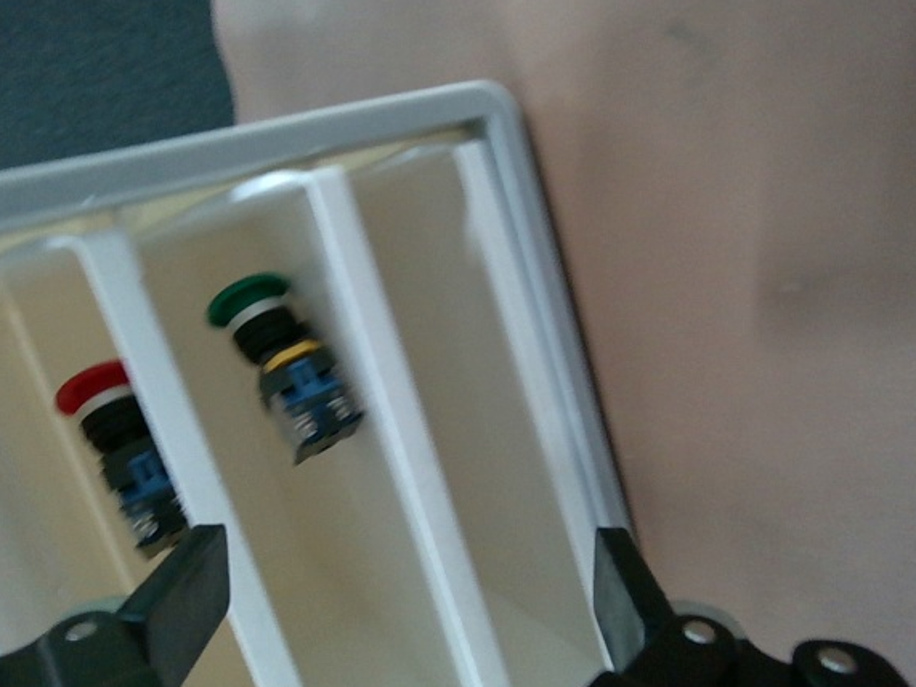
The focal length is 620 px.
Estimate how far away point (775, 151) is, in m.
0.165
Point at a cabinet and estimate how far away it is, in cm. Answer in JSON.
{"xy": [533, 272], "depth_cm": 25.3}
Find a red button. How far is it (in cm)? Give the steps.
Pixel: (106, 416)
Edge pixels: (83, 371), (158, 549)
Size in the image = sqrt((158 - 83)^2 + (549 - 371)^2) = 193 px
True size ≈ 8.3 cm
Depth = focal length * true size / size in the image = 620 * 8.3 / 193 = 26.7 cm
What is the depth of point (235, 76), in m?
0.549
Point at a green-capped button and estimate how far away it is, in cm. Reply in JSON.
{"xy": [279, 353], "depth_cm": 26.1}
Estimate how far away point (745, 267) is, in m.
0.184
